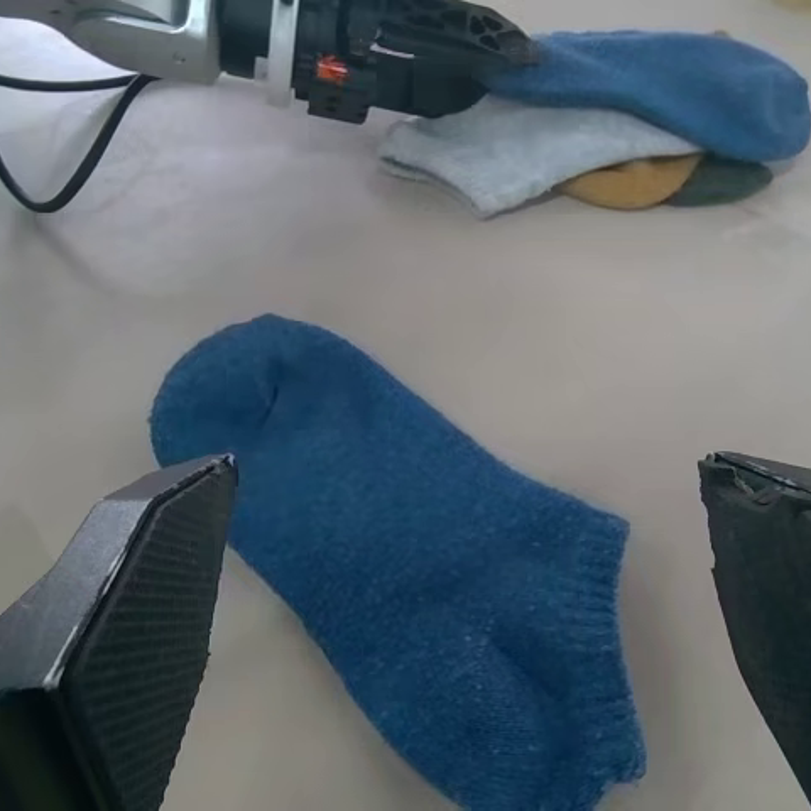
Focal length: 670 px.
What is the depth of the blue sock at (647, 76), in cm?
32.9
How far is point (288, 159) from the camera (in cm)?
34.3
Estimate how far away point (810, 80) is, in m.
0.403
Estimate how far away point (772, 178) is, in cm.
32.8
